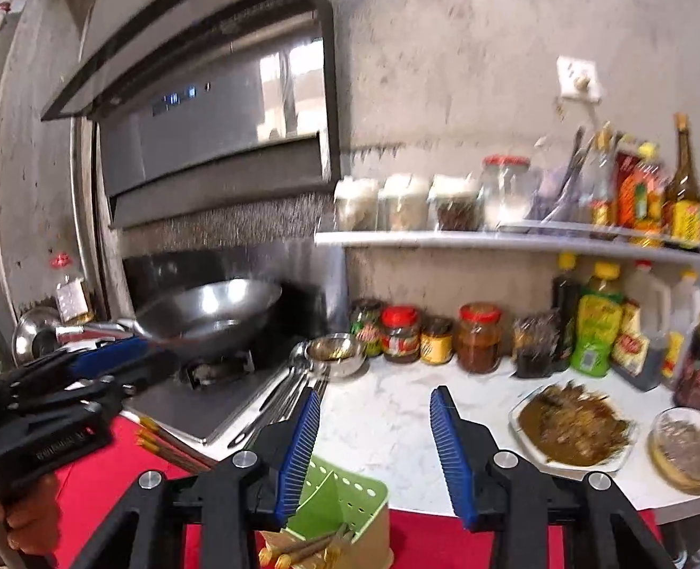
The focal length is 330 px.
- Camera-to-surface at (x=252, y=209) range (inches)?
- The depth is 31.3 inches.
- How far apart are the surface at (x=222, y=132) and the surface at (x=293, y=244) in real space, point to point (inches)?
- Best guess: 13.4 inches.
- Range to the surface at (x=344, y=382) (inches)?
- The depth is 25.6 inches.
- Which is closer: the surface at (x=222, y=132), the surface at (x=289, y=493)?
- Should be the surface at (x=289, y=493).
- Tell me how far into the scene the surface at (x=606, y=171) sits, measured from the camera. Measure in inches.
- Roughly 16.9 inches from the viewpoint.
